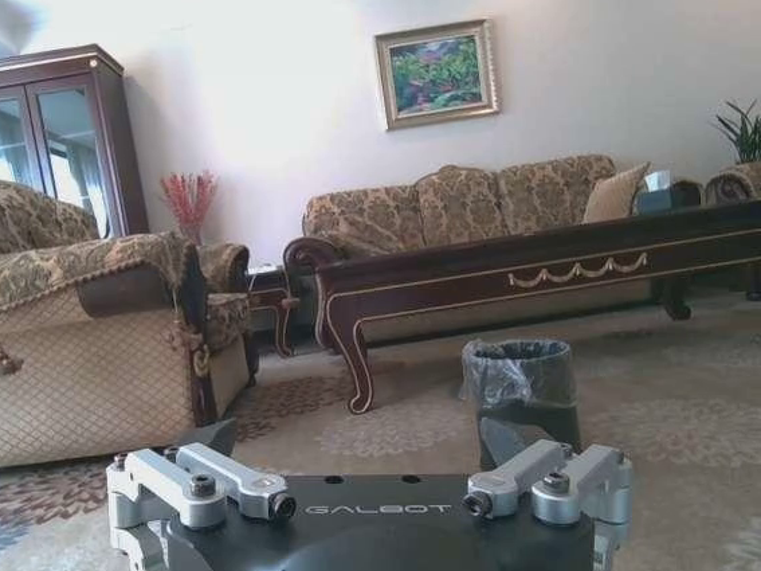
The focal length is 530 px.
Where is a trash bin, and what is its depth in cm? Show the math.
Location: (521, 382)
Opposite edges: (476, 405), (574, 394)
Apparent span = √((574 − 476)² + (405 − 394)²) = 99 px
Actual span ≈ 19.9 cm
Distance = focal length × actual span ÷ apparent span = 530 × 19.9 ÷ 99 = 106.5 cm
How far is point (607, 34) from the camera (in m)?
3.615
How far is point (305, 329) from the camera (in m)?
3.636
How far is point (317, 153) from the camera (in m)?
3.727
